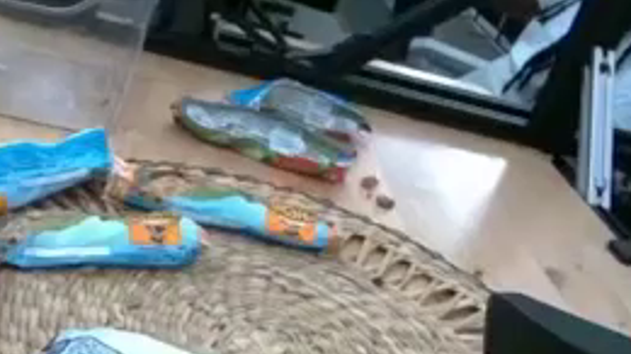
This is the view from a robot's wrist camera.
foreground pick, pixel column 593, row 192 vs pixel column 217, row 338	pixel column 217, row 338
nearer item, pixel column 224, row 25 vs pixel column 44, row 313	pixel column 44, row 313
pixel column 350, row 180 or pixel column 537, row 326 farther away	pixel column 350, row 180
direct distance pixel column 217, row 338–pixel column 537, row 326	27.1cm
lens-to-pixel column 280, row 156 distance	56.5cm
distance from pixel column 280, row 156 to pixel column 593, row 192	31.0cm
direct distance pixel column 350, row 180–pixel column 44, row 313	30.5cm
